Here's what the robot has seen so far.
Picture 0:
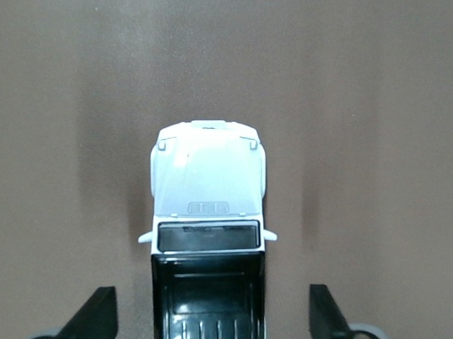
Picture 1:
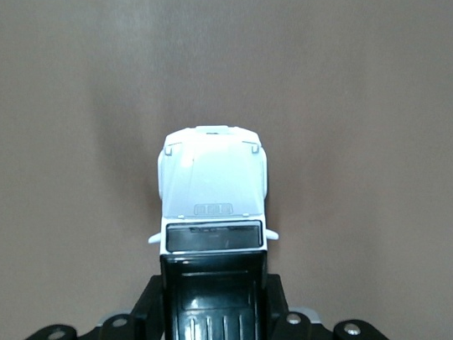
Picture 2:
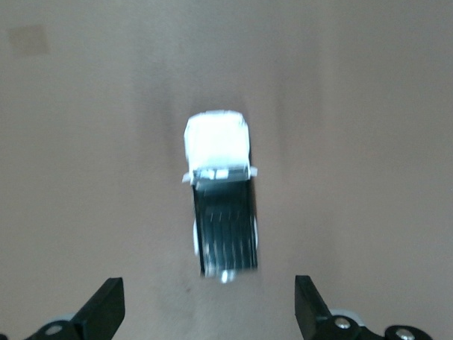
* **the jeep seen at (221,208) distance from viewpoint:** 22.4 cm
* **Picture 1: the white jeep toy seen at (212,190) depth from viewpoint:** 14.7 cm
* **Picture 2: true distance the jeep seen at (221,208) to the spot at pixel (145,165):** 8.0 cm
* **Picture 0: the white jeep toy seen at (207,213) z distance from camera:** 14.3 cm
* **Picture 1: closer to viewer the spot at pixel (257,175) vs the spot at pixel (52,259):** the spot at pixel (257,175)
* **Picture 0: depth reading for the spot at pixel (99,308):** 13.6 cm
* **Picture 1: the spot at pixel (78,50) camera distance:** 16.6 cm
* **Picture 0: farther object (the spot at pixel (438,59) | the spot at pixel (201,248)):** the spot at pixel (438,59)
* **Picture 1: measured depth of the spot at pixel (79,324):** 18.2 cm
